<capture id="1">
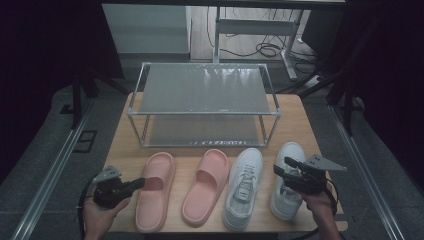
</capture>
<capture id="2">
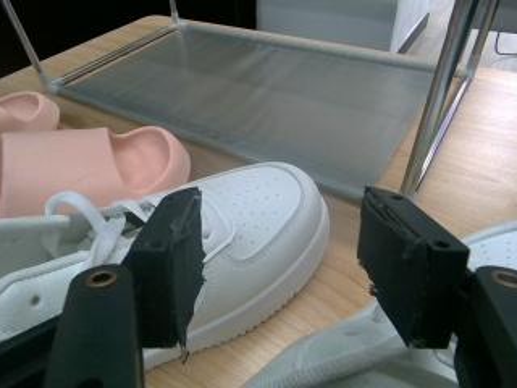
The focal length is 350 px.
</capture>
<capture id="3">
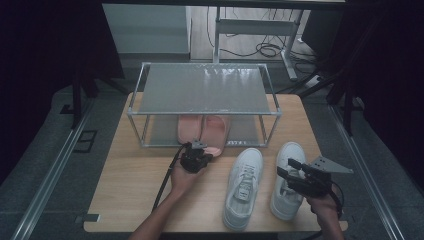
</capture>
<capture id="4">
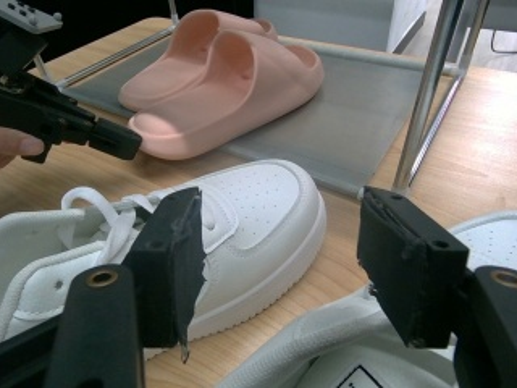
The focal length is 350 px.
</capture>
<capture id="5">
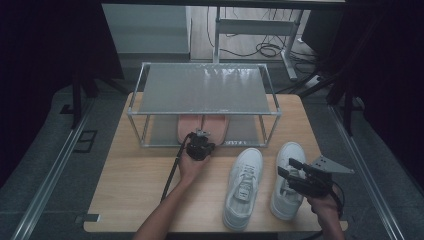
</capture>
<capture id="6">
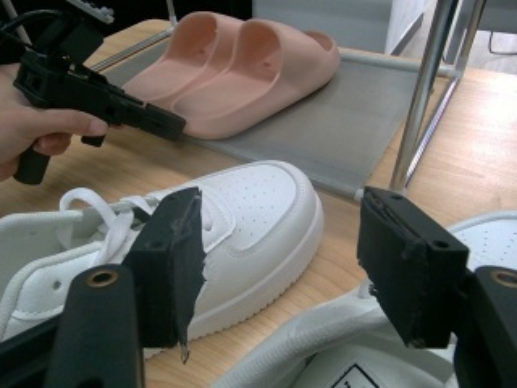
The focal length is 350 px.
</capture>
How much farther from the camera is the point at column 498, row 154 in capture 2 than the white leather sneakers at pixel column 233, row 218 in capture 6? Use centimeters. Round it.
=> 11 centimetres
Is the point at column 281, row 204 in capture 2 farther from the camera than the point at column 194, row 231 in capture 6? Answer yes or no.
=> yes
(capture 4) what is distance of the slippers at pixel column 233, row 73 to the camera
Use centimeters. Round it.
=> roughly 41 centimetres
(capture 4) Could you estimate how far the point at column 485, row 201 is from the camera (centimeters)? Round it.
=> roughly 29 centimetres
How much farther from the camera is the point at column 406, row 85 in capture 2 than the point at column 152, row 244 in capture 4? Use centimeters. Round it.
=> 34 centimetres
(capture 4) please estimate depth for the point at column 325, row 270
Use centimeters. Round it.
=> roughly 25 centimetres
